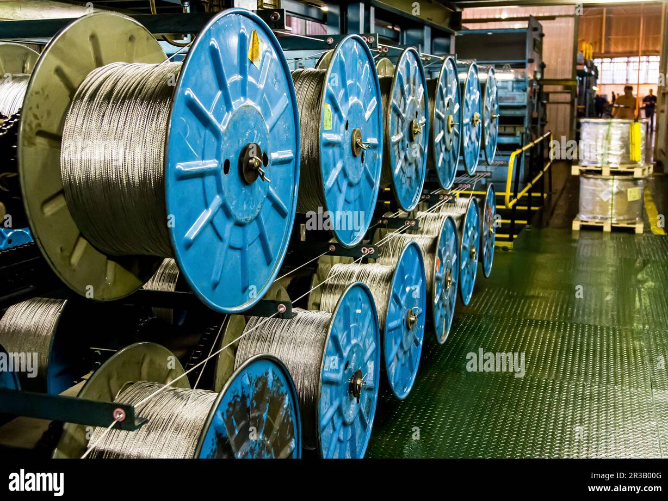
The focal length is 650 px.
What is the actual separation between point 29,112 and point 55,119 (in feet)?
0.43

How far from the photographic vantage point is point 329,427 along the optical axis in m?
3.49

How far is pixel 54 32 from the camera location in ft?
8.35

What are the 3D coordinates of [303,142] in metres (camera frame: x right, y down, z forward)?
(-0.15, -0.53, 3.18)

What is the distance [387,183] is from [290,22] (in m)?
12.5

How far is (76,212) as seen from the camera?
2.27 m

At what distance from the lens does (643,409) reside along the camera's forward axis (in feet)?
15.9

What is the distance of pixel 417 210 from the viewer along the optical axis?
6750 mm

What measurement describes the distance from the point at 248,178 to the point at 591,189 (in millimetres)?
9604

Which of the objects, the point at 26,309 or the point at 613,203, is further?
the point at 613,203

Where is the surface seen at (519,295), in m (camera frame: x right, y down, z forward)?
(2.19, 0.53, 7.71)

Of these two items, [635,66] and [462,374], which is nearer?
[462,374]

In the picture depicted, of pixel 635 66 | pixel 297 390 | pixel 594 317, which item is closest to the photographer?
pixel 297 390

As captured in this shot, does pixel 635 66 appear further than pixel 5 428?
Yes

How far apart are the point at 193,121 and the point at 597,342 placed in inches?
204

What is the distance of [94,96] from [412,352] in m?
3.52

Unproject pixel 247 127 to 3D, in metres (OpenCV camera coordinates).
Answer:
(-0.32, -0.45, 2.40)

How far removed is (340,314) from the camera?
354 centimetres

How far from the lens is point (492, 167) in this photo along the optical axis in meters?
11.8

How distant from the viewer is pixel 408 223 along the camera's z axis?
16.8ft

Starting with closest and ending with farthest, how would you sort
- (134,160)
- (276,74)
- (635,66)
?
(134,160) → (276,74) → (635,66)

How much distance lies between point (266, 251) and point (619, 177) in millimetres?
9356
